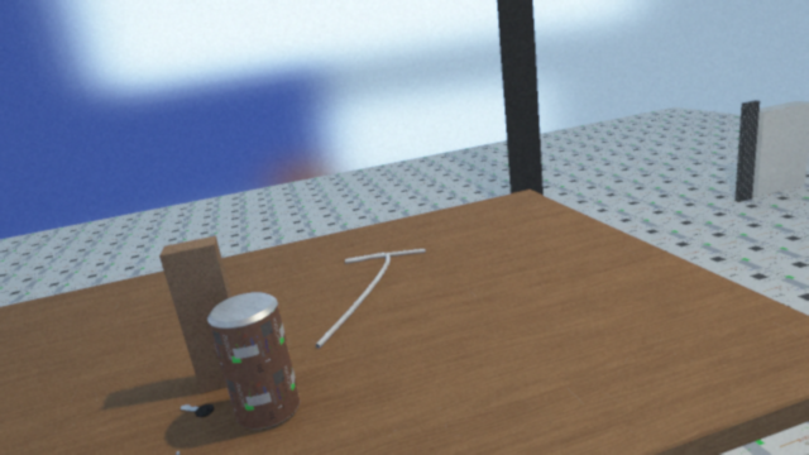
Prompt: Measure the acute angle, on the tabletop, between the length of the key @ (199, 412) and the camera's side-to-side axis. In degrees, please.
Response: roughly 19°

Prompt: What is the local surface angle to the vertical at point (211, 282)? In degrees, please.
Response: roughly 0°

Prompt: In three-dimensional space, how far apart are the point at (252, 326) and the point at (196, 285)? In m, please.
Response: roughly 0.112 m

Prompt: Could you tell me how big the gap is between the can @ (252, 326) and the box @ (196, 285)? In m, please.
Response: roughly 0.034 m

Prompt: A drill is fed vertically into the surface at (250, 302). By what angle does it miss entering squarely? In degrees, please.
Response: roughly 0°

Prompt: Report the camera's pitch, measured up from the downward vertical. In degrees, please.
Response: roughly 71°

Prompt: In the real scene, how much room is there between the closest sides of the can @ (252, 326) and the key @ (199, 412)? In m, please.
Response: roughly 0.030 m

